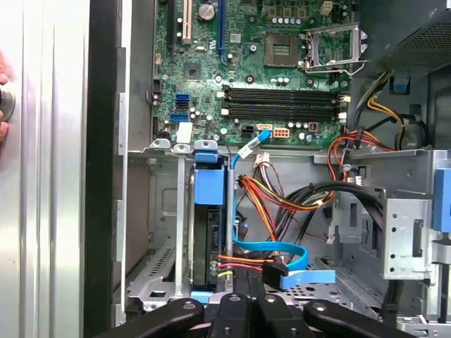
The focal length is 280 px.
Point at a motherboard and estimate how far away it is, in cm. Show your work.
Location: (230, 77)
Endpoints: (153, 70), (346, 73)
Apparent size = √((346 - 153)² + (73 - 70)²) = 193 px
Actual size ≈ 24.2 cm
Distance from the camera = focal length × actual size / apparent size = 280 × 24.2 / 193 = 35.1 cm
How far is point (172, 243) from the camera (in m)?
0.366
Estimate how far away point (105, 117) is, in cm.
19.3
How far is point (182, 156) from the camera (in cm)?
21.3
